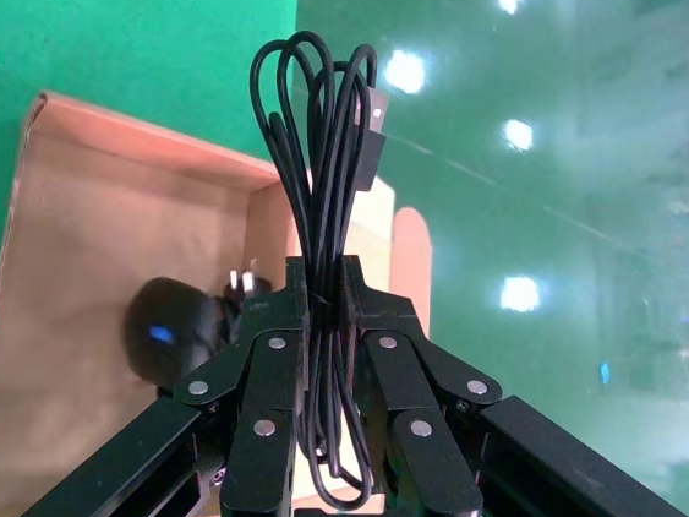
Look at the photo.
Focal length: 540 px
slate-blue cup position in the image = no slate-blue cup in view
